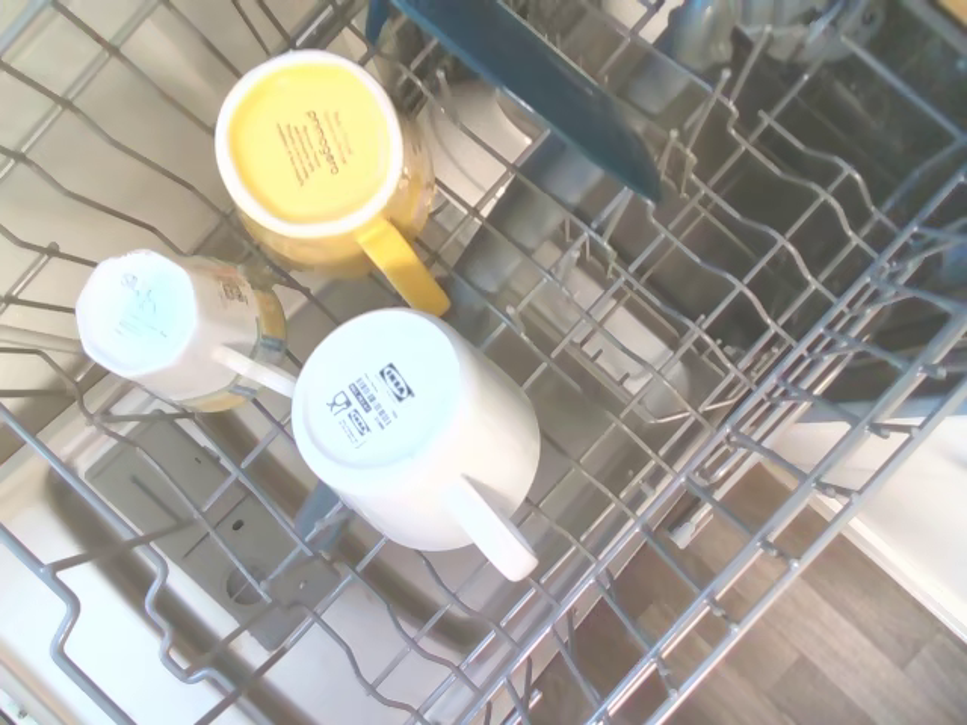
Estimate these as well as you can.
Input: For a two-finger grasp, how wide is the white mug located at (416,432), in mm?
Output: Approx. 119 mm.
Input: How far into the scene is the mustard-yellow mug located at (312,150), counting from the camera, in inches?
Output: Approx. 15.8 in.
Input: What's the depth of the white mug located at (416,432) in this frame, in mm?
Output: Approx. 377 mm.
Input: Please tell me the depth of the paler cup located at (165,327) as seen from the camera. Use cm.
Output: Approx. 41.6 cm.
